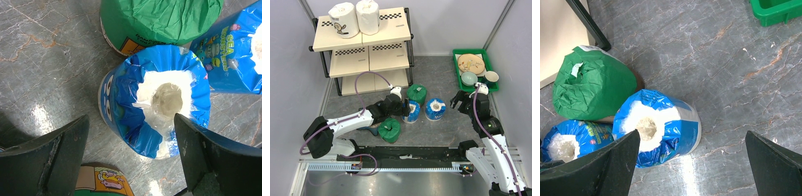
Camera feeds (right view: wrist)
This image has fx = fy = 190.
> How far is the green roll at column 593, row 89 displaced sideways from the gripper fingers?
0.149 m to the left
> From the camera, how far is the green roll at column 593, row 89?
0.284 m
